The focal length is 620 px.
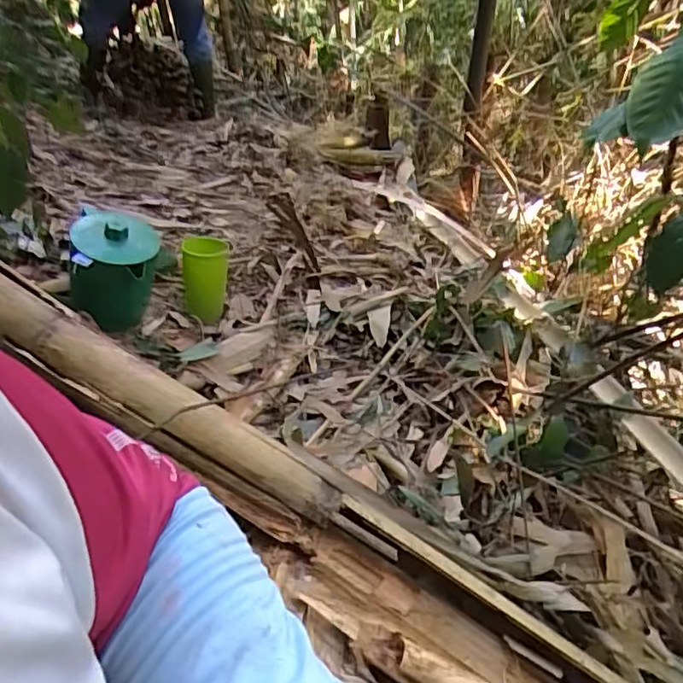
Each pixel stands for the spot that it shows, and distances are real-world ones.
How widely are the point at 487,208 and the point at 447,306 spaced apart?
159.3 centimetres

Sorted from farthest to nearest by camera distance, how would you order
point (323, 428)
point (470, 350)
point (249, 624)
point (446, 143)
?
point (446, 143) → point (470, 350) → point (323, 428) → point (249, 624)

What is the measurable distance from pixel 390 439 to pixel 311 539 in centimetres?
20.9

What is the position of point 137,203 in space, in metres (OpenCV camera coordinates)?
(-0.528, -0.356, 1.596)

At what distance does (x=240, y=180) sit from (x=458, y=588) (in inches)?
65.25

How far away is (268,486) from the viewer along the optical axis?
0.745 m

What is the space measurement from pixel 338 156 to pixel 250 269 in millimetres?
1448

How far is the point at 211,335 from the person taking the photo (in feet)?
3.427

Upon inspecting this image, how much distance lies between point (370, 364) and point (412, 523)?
35.9 cm

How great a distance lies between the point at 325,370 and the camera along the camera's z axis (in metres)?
1.007

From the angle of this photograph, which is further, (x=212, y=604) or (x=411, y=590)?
(x=411, y=590)

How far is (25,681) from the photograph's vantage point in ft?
0.592

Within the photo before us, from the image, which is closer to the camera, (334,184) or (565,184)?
(334,184)

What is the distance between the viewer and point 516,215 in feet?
7.904

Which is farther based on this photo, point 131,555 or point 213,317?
point 213,317

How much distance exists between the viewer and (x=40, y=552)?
208mm

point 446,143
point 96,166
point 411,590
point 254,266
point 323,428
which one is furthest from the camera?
point 446,143

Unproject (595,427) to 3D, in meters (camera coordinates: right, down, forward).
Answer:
(0.396, 0.134, 0.965)

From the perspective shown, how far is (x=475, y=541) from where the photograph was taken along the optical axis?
74.0 cm

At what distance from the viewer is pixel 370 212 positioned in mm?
1957

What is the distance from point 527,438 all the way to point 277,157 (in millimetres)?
1752

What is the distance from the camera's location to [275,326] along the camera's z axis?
107.7cm

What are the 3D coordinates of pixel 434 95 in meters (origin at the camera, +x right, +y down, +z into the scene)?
(0.359, -0.945, 2.371)
